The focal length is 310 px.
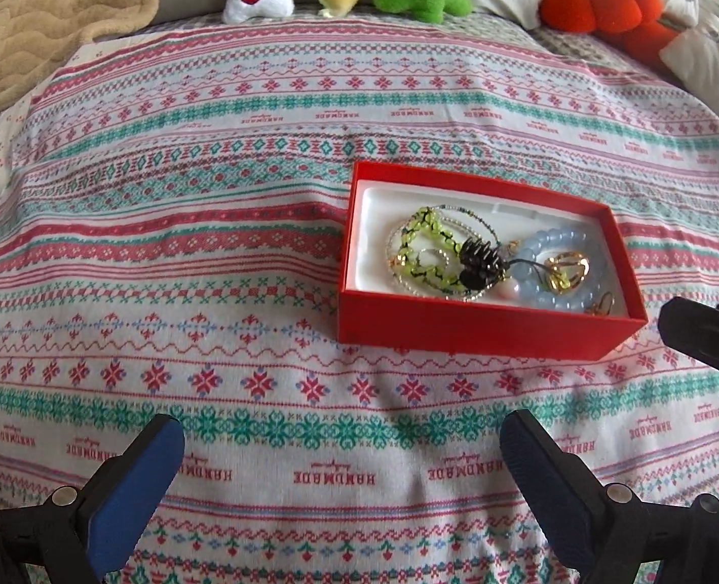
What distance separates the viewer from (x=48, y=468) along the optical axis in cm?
14.8

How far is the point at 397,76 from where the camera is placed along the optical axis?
0.345 m

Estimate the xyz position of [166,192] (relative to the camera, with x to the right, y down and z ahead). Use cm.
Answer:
(-15.5, -8.2, 26.4)

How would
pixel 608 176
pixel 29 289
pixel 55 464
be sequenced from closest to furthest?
pixel 55 464
pixel 29 289
pixel 608 176

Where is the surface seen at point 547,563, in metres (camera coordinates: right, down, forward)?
(0.105, 0.147, 0.143)

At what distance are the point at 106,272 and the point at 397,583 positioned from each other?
0.261 metres

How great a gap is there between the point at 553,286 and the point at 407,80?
270 mm

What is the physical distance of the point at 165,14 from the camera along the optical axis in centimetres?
46.5

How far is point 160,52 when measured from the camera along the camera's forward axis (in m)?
0.343

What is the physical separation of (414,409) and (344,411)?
37 mm

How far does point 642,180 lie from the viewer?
319 mm

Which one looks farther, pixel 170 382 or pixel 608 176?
pixel 608 176

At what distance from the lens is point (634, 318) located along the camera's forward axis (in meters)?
0.179

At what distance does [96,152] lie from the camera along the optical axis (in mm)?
301

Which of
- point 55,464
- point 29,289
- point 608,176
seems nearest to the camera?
point 55,464

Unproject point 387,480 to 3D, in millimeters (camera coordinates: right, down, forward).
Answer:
(15, 96, 172)

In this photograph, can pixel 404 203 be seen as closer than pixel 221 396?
No

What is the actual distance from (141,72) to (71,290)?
1.022ft

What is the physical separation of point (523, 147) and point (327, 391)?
285 mm

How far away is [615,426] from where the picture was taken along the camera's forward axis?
183 millimetres

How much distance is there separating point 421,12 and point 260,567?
2.258 feet

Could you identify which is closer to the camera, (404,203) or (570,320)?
(570,320)

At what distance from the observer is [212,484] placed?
0.517 feet
